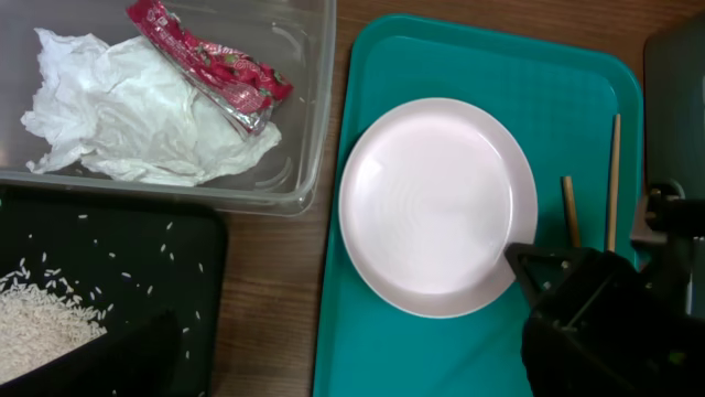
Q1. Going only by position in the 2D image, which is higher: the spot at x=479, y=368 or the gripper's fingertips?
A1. The gripper's fingertips

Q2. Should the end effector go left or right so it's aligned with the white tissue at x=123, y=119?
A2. Left

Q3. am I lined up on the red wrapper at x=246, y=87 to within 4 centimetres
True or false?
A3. False

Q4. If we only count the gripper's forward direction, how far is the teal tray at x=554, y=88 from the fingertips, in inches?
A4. 12.2 inches

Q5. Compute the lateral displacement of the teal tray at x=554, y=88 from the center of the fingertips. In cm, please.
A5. Right 20.9 centimetres

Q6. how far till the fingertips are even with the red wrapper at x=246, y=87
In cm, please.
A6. 22.5 centimetres

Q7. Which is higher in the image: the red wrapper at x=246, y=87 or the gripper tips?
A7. The red wrapper at x=246, y=87

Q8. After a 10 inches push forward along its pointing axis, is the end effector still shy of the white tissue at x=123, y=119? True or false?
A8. False

